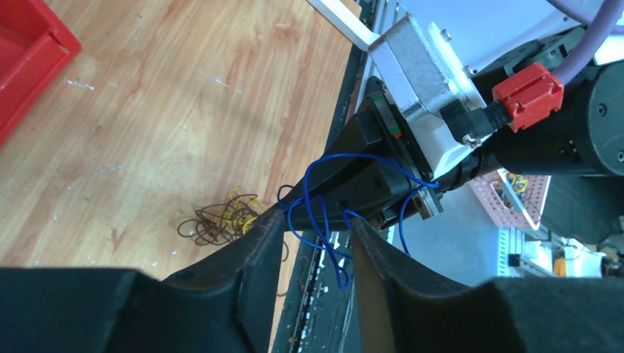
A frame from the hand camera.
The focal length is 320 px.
Along the gripper's pointing direction, would the glossy red plastic bin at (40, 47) lie beyond a 7 centimeters advance?
a. Yes
b. No
Answer:
a
Is the glossy red plastic bin to the gripper's left or to its right?
a. right
b. left
Answer:
b
